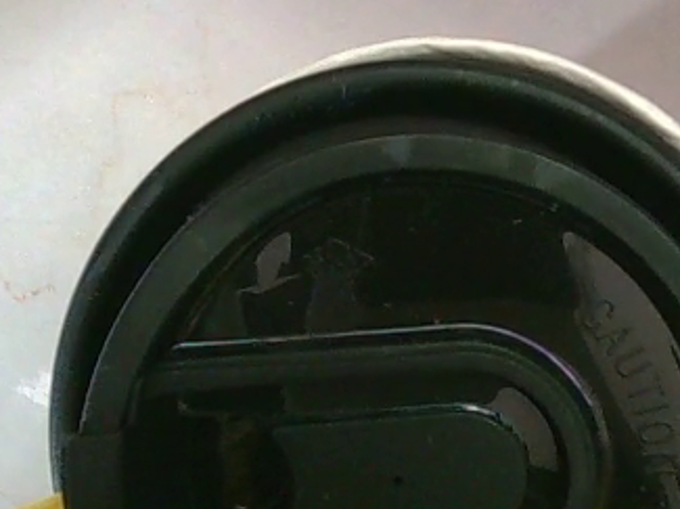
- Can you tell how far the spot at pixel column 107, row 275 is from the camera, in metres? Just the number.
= 0.092
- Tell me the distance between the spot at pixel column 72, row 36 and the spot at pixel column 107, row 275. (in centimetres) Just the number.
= 14.7
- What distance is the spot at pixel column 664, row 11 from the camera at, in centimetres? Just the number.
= 19.8
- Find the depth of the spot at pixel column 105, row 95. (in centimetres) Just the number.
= 21.9
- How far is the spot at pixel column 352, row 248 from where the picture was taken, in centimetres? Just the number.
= 8.5
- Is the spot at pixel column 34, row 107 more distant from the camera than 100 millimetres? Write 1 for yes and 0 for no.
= 1
